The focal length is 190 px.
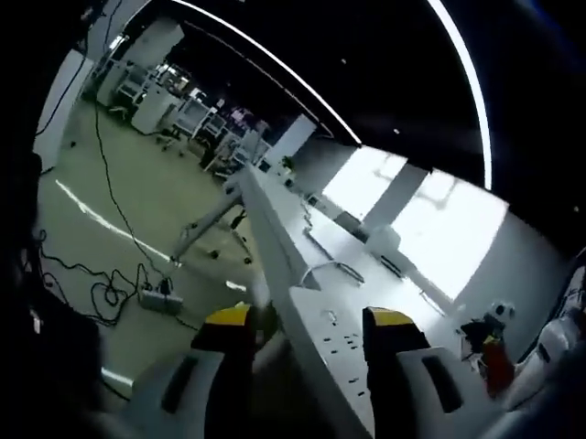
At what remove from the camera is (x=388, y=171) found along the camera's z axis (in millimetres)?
3625

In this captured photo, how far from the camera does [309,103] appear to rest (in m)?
4.42

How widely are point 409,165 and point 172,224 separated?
3.81 meters

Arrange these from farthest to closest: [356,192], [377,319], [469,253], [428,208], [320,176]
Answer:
[320,176] → [356,192] → [428,208] → [469,253] → [377,319]

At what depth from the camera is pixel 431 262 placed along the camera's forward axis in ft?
7.56

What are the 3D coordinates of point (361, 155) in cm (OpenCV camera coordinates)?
(138.0, -159.7, 446.3)

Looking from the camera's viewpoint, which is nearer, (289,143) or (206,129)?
(206,129)

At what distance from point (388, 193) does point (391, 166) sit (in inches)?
27.29

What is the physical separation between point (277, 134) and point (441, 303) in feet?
17.89

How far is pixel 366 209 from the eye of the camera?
140.42 inches

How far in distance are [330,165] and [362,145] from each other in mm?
1014

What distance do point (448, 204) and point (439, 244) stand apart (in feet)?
2.27

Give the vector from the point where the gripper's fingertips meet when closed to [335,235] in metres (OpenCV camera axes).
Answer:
(0.110, 0.007, 0.558)

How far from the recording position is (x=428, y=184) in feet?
9.29

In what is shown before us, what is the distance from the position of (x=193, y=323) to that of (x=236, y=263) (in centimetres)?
71.6

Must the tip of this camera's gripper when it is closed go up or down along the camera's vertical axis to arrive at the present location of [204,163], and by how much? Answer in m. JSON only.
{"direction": "up", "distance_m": 1.061}

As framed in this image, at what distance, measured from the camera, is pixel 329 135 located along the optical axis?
5.50 m

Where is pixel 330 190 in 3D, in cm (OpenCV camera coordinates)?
(61.5, -69.3, 460.6)

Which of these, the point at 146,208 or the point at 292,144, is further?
the point at 292,144

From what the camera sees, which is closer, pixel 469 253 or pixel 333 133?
pixel 469 253

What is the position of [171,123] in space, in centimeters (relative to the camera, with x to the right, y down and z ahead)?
(-228.7, -164.6, 239.1)

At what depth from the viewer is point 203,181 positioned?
2428 mm

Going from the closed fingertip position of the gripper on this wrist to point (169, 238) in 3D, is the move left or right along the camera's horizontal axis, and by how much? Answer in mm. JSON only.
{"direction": "left", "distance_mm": 901}

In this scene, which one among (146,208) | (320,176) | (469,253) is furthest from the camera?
(320,176)

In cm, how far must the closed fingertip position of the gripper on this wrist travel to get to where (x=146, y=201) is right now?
157.9

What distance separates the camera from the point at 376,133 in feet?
12.09

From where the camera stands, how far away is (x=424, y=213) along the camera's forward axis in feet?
8.84
